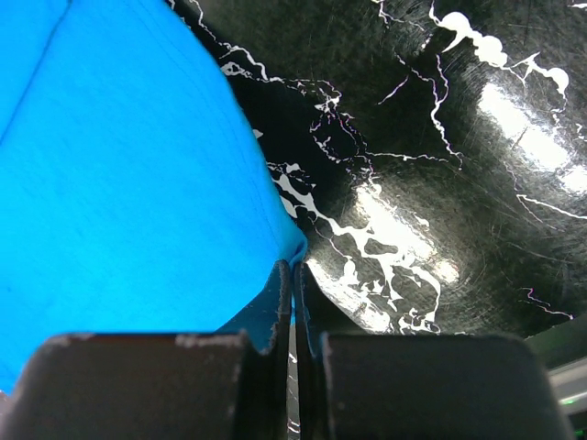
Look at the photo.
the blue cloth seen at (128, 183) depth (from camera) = 23 centimetres.
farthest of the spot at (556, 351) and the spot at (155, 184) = The spot at (155, 184).
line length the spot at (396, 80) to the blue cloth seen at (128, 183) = 17 centimetres.
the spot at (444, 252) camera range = 18 centimetres.
